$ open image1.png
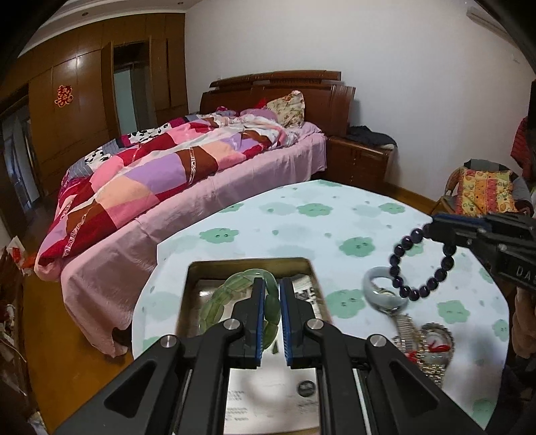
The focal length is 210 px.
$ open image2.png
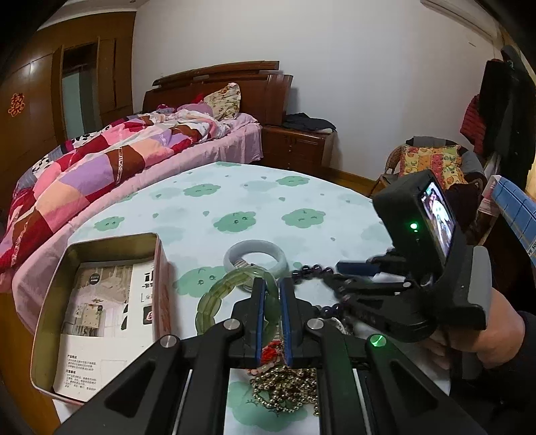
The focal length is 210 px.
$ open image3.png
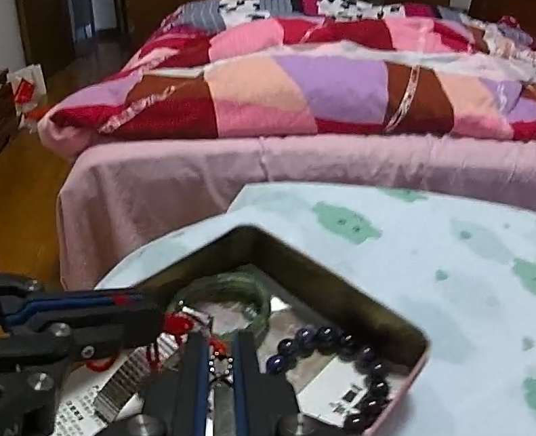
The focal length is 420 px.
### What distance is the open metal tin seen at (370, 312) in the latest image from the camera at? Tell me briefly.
Estimated at 236 mm.

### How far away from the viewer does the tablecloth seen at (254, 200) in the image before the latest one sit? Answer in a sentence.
Its depth is about 354 mm.

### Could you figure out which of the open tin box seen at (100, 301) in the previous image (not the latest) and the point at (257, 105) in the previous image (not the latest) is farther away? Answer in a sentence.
The point at (257, 105) in the previous image (not the latest) is further away.

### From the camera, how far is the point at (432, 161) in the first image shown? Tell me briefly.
1324 mm or so.

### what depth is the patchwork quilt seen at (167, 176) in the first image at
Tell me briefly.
Roughly 755 mm.

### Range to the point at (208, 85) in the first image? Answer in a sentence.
The depth is 2384 mm.

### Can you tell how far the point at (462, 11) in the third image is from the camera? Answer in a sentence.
It's about 2507 mm away.

